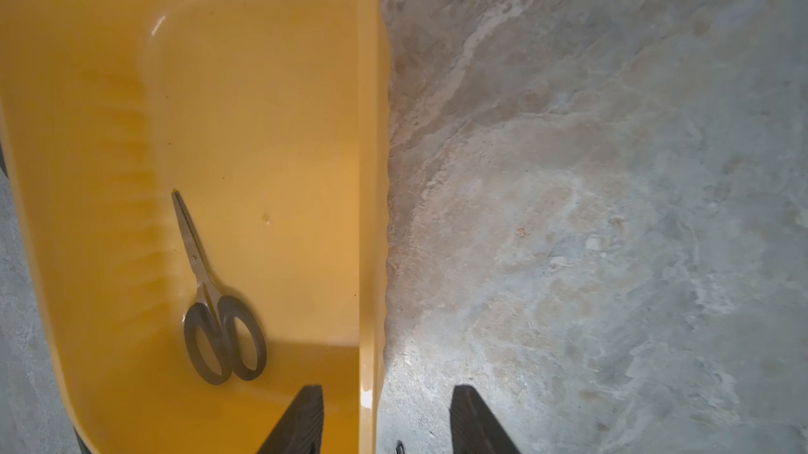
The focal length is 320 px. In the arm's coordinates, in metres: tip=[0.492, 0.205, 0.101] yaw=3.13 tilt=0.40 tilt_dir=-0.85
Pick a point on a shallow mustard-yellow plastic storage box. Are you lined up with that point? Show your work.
Shallow mustard-yellow plastic storage box: pixel (187, 56)
Where the gripper would land: (429, 292)
Offset right in the image ≈ -0.137 m
Offset up in the image ≈ 0.119 m
Image right, in the arm's axes = (cos(yaw), sin(yaw)) = (cos(3.13), sin(3.13)) = (-1.000, 0.012)
Image up, in the arm's axes = (-sin(yaw), cos(yaw)) = (-0.012, -1.000)
Move = offset right · image right + offset up · image up = -0.137 · (-1.000, 0.012) + 0.119 · (-0.012, -1.000) = (0.136, -0.121) m
Target = tip + move = (0.492, 0.205) + (0.136, -0.121) = (0.628, 0.084) m
Distance to move = √(0.136² + (-0.121)²) = 0.182 m
Lined up (within 0.02 m)? 0.182 ≥ 0.02, so no
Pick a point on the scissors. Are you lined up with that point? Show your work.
Scissors: pixel (212, 316)
Where the gripper would land: (429, 292)
Offset right in the image ≈ -0.142 m
Offset up in the image ≈ -0.029 m
Image right, in the arm's axes = (cos(yaw), sin(yaw)) = (cos(3.13), sin(3.13)) = (-1.000, 0.012)
Image up, in the arm's axes = (-sin(yaw), cos(yaw)) = (-0.012, -1.000)
Move = offset right · image right + offset up · image up = -0.142 · (-1.000, 0.012) + (-0.029) · (-0.012, -1.000) = (0.142, 0.027) m
Target = tip + move = (0.492, 0.205) + (0.142, 0.027) = (0.634, 0.232) m
Distance to move = √(0.142² + 0.027²) = 0.145 m
Lined up (within 0.02 m)? 0.145 ≥ 0.02, so no
